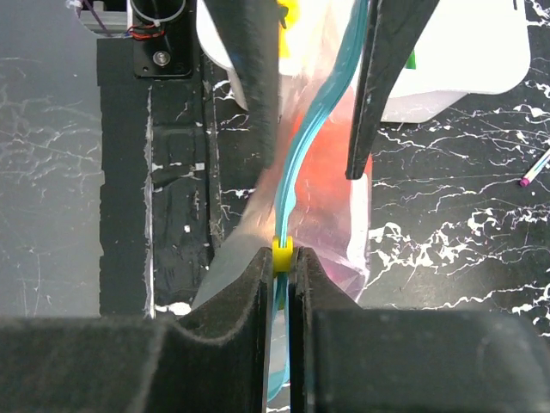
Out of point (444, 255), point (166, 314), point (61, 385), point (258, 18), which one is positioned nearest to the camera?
point (61, 385)

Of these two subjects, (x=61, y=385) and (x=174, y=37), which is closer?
(x=61, y=385)

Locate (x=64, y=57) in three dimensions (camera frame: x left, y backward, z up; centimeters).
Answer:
(25.3, -47.0, 18.0)

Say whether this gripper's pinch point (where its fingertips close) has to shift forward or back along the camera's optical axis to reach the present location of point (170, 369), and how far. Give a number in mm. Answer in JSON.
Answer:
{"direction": "back", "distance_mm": 113}

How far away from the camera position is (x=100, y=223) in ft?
1.414

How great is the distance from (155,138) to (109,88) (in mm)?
85

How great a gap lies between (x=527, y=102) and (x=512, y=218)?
0.174 m

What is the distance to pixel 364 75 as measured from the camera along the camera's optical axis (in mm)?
115

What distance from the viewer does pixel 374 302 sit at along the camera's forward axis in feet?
1.408

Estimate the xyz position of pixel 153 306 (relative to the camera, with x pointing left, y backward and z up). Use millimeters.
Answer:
(131, -416, -109)

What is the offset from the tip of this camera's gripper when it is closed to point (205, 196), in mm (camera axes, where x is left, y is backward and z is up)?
(84, -297, 30)

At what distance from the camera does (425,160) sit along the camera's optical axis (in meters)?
0.470

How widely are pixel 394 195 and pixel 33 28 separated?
0.488 metres

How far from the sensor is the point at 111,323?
0.034 metres

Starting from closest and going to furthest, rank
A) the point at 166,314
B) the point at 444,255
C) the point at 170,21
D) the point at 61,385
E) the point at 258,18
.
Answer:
the point at 61,385
the point at 258,18
the point at 166,314
the point at 444,255
the point at 170,21

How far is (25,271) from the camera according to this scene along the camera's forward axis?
16.43 inches

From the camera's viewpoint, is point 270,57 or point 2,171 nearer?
point 270,57

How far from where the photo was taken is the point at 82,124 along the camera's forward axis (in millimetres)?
454

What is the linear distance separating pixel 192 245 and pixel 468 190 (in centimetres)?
35.3

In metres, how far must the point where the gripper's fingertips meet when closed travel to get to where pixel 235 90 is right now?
0.320

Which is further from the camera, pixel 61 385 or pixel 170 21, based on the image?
pixel 170 21

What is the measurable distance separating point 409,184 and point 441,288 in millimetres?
134

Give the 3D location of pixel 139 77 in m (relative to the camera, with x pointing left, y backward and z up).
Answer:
(0.164, -0.468, 0.157)

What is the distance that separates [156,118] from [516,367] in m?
0.478

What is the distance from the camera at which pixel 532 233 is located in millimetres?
458

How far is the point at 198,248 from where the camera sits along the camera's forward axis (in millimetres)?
433

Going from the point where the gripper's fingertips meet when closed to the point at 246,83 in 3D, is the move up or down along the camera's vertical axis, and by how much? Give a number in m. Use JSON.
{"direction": "up", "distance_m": 0.059}
